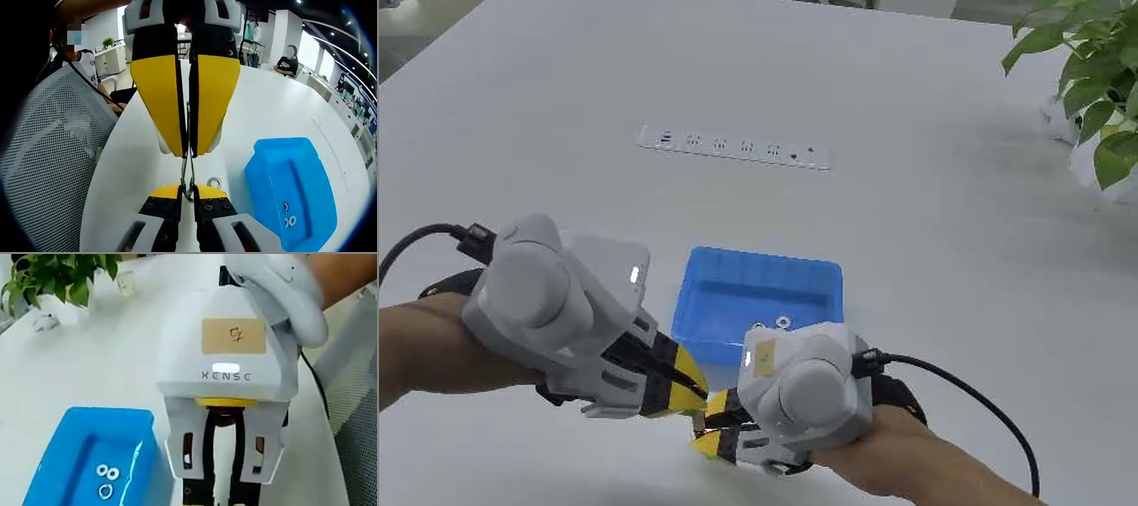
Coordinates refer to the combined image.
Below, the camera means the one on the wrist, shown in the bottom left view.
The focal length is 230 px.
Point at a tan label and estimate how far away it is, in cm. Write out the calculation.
Position in the image: (234, 335)
Edges: (202, 336), (266, 336)
Apparent size = 266 − 202 = 64 px
Real size ≈ 2.5 cm
Depth = focal length × real size / apparent size = 230 × 2.5 / 64 = 9.0 cm
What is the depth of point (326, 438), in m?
0.27
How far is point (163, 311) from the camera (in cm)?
55.6
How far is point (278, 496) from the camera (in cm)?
22.1
